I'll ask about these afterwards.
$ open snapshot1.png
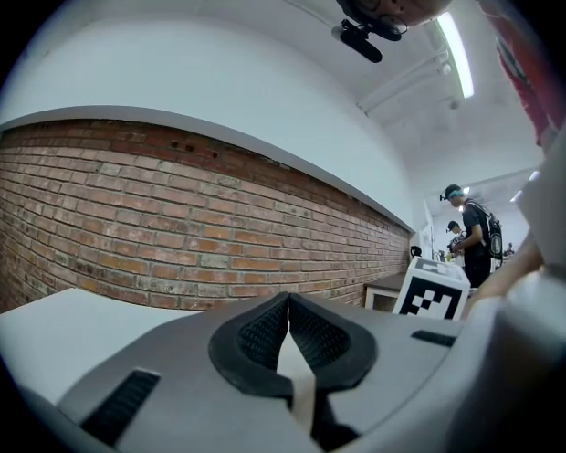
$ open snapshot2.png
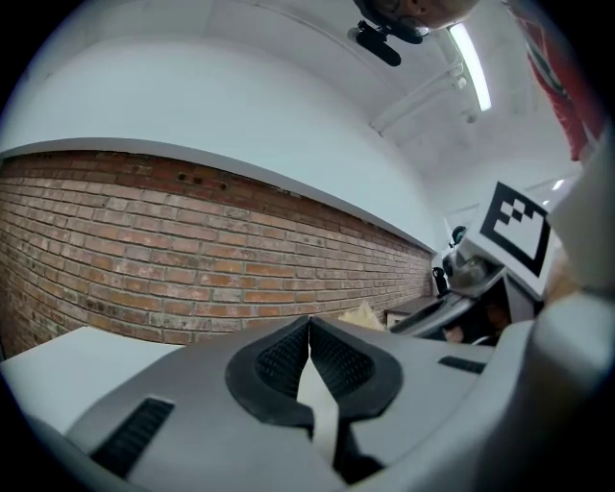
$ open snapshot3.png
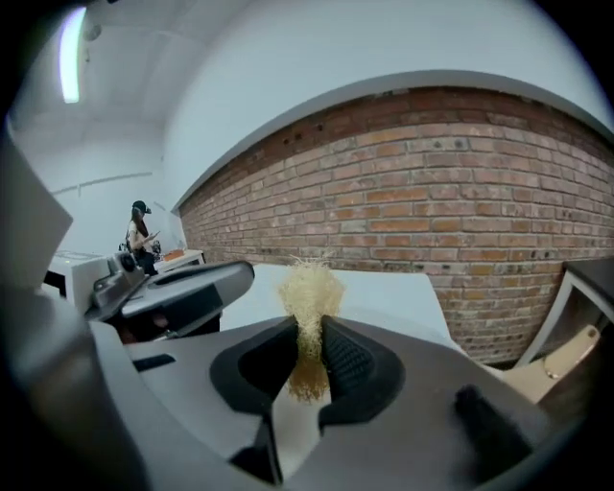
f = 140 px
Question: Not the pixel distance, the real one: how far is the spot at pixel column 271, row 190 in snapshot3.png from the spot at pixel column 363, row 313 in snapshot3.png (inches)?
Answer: 30.0

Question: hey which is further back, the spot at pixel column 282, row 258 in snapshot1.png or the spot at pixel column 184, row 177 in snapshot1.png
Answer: spot at pixel column 282, row 258 in snapshot1.png

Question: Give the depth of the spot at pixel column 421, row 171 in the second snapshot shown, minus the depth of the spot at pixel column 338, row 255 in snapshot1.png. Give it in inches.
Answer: 63.9

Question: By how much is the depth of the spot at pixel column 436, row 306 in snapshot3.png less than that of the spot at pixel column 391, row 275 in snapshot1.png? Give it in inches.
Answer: 45.1

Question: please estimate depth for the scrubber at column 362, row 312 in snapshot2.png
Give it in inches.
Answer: 5.0

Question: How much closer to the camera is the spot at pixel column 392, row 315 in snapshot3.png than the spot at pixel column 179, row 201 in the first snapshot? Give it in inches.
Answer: 7.4

